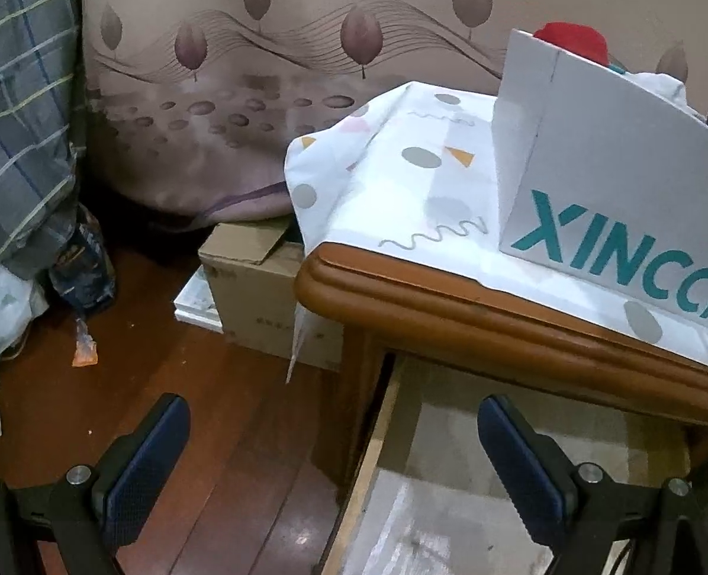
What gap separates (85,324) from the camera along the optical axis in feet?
2.137

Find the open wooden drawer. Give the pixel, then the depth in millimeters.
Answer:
[360,486], 241 millimeters

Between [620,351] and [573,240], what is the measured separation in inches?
2.54

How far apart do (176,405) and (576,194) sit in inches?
7.48

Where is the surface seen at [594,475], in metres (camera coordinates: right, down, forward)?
(0.058, 0.044, 0.064)

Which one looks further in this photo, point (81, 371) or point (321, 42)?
point (81, 371)

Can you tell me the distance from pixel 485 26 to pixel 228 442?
74.6cm

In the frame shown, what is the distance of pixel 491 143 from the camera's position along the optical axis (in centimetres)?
30.3

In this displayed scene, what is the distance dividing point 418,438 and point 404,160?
0.837 feet

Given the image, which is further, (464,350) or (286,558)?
(286,558)

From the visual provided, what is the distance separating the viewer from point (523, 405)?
0.360 m

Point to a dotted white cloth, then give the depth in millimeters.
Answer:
(393,170), 241 millimeters

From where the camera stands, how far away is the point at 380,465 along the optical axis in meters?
0.313

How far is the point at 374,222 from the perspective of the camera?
0.199 metres

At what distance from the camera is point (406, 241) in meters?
0.188

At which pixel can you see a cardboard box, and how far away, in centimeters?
(252,292), 56.8 centimeters

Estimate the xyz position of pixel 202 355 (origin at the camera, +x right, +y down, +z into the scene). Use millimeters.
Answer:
(-303, 135, 680)

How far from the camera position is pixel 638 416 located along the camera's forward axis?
0.343 m

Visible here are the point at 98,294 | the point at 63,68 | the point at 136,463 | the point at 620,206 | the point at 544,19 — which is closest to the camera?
the point at 136,463

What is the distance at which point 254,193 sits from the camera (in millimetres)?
603
